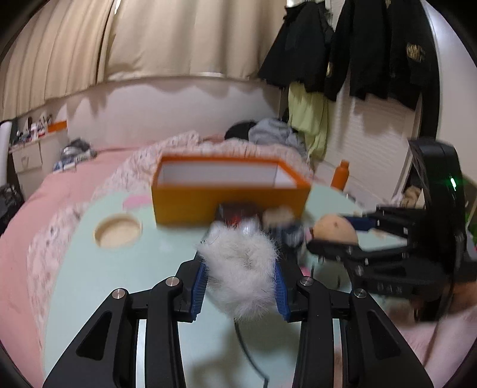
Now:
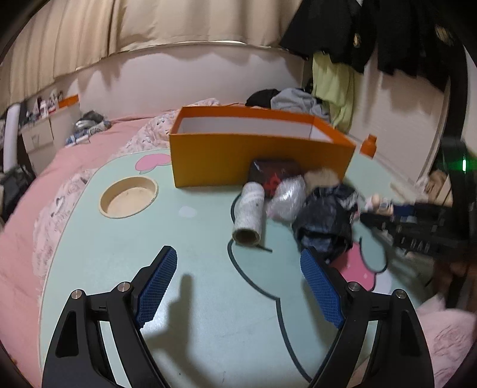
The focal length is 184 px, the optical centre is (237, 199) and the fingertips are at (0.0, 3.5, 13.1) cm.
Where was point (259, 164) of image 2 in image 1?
[223, 207]
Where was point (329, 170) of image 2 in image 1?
[286, 208]
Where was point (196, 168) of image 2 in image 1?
[173, 210]
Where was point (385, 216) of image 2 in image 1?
[339, 246]
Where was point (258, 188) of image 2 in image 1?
[222, 226]
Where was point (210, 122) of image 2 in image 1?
[187, 170]
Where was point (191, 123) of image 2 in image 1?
[170, 172]
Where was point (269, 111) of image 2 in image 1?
[239, 156]
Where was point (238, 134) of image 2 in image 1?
[208, 187]
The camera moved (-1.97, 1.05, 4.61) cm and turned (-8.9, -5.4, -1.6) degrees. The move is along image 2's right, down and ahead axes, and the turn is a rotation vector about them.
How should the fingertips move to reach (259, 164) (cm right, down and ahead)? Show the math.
Match in image 1: (223, 207)
Lens distortion: too large to triangulate
Depth by eye ~ 19.2 cm
Right of the camera ~ 2.4 cm
Down from the camera ~ -3.8 cm
From the fingertips = (right, down, depth) - fingertips = (2.4, -3.8, 19.2) - (0.0, 3.5, 13.1) = (2.4, -7.3, 6.1) cm
Would closing now pinch that exact spot? no
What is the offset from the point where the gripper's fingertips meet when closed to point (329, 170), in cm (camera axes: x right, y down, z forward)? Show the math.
Match in image 1: (286, 208)
Lens distortion: too large to triangulate
Depth by eye ~ 21.0 cm
Right of the camera ~ 11.8 cm
Down from the camera ~ -3.7 cm
From the fingertips = (right, down, depth) - fingertips = (11.8, -3.7, 21.0) - (0.0, 3.5, 13.1) = (11.8, -7.2, 7.9) cm
Would closing now pinch that exact spot? no
